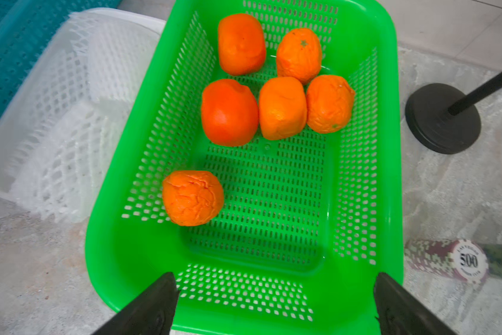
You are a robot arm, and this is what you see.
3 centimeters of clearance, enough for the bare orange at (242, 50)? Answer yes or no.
no
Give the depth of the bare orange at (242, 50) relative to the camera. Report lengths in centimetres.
~27.0 centimeters
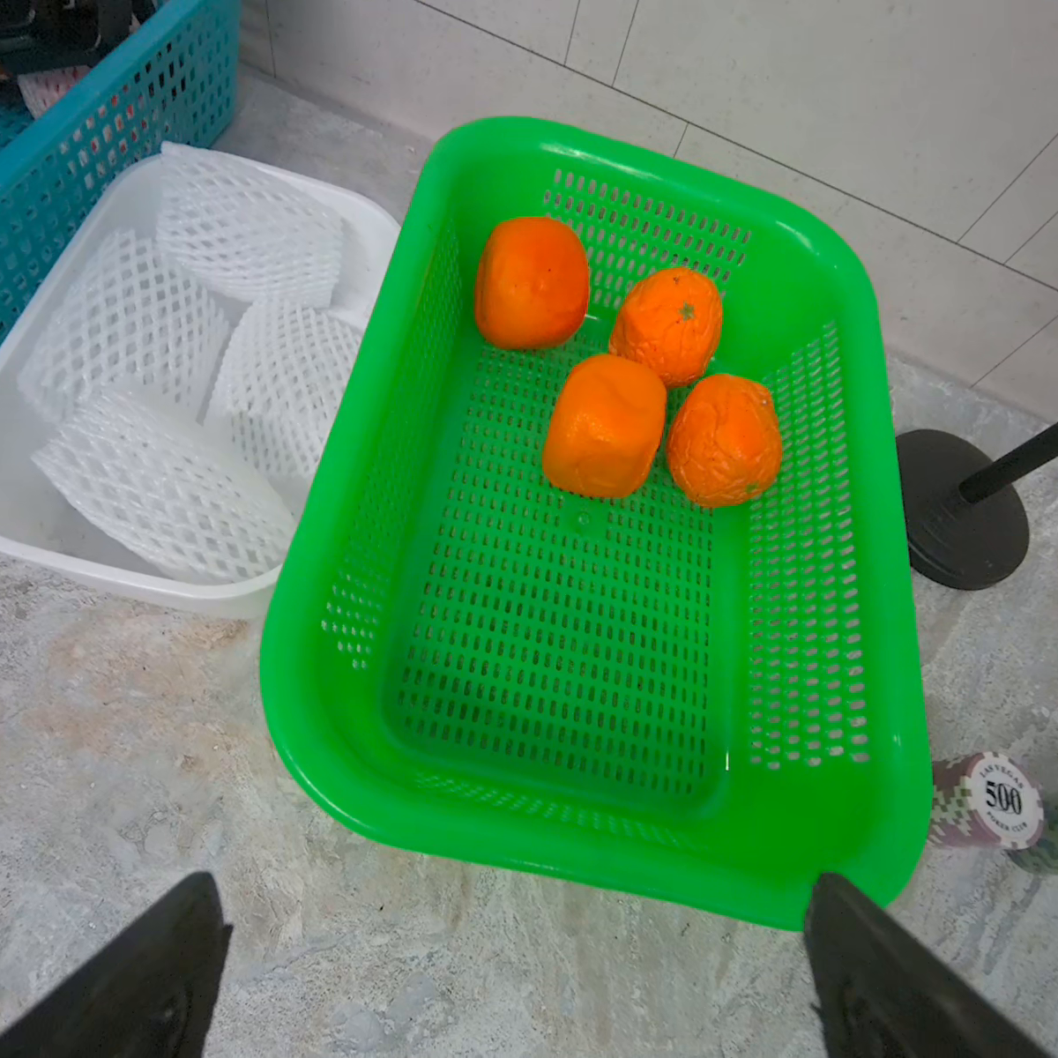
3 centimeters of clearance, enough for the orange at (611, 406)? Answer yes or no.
no
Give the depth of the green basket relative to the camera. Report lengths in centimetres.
~32.8 centimeters
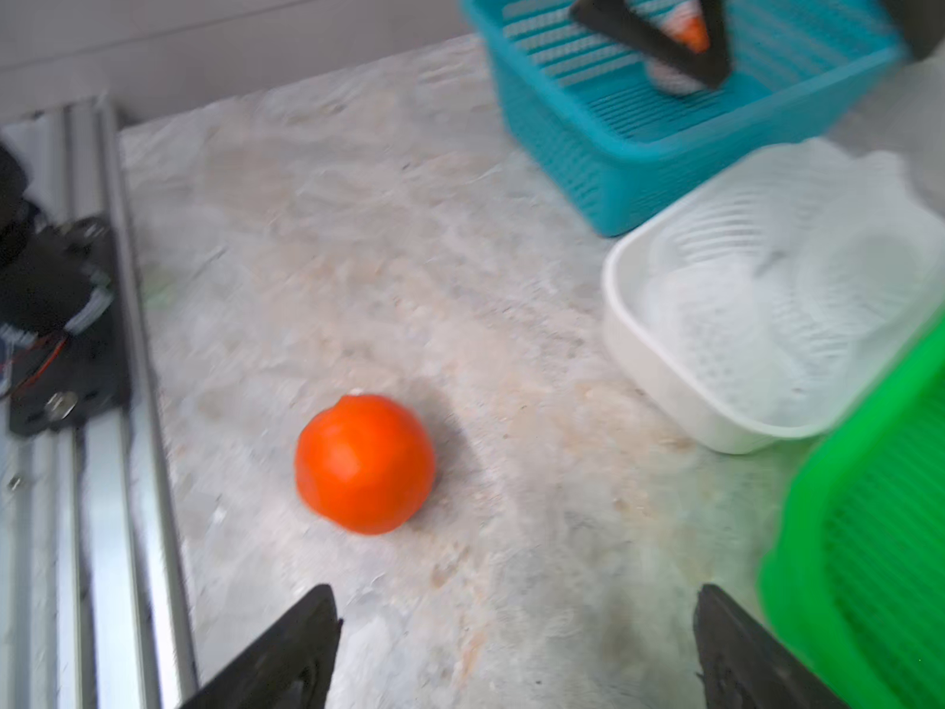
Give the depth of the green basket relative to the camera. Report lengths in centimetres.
~23.7 centimeters
